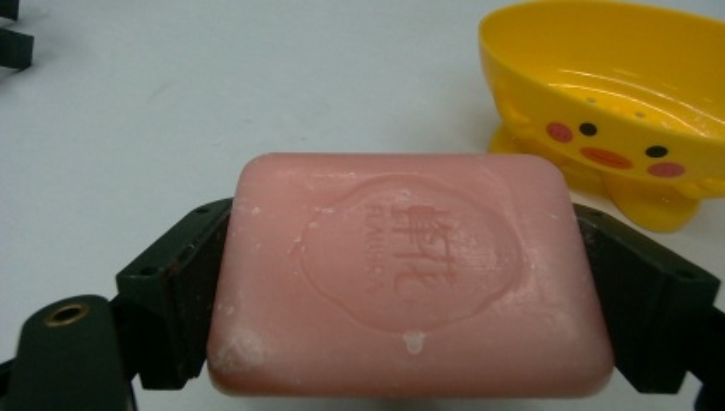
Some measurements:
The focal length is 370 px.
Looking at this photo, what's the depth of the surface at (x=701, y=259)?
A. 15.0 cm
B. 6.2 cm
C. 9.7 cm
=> A.
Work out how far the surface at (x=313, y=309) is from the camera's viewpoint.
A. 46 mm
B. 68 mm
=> B.
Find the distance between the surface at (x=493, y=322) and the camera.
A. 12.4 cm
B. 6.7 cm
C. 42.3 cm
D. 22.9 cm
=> B.
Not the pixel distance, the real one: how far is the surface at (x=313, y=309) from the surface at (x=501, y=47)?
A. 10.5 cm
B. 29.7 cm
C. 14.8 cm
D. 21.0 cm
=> C.
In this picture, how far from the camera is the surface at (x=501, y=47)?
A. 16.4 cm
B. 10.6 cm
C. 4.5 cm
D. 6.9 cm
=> A.
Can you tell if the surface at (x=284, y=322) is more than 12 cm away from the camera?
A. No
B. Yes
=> A.
